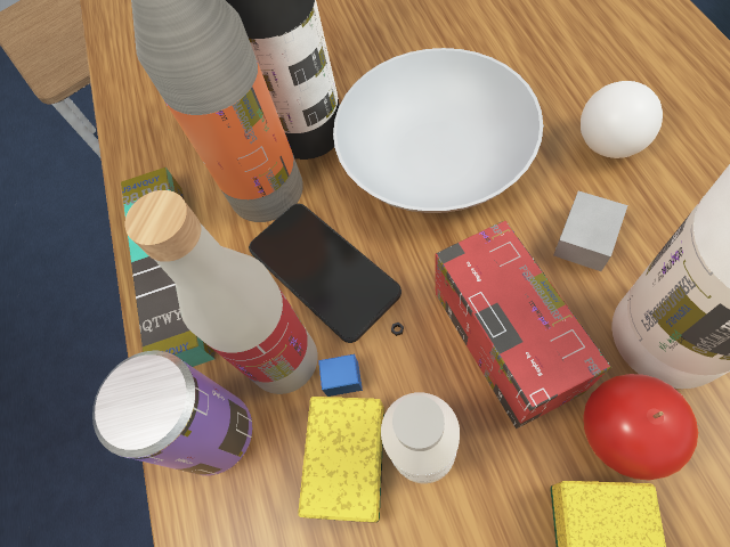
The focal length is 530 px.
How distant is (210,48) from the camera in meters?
0.348

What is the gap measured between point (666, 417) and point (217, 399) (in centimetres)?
29.4

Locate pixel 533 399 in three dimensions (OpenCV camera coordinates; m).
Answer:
(0.108, 0.081, 0.342)

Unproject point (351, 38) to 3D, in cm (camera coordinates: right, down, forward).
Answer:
(-1.5, -27.1, 61.5)

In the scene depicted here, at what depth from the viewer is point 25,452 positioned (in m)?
1.392

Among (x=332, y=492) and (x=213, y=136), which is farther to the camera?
(x=213, y=136)

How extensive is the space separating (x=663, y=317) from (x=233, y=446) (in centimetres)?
31.1

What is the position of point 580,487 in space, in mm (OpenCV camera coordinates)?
(141, 140, 350)

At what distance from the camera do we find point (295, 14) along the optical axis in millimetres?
406

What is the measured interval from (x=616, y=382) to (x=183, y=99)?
358 mm

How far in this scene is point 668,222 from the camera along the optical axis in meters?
0.467

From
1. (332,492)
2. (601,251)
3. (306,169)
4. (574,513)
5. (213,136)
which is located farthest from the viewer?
(306,169)

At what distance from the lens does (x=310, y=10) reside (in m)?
0.419

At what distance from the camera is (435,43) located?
59.5 cm

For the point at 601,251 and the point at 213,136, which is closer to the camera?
the point at 213,136

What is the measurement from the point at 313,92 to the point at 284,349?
23.7 cm

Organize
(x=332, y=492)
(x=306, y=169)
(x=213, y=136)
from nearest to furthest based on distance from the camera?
(x=332, y=492)
(x=213, y=136)
(x=306, y=169)

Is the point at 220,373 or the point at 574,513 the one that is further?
the point at 220,373

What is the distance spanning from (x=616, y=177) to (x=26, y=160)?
1.972 m

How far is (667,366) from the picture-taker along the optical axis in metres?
0.378

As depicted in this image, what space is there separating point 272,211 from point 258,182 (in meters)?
0.046

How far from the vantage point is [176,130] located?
58.6 cm

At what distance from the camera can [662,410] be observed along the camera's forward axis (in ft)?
1.120
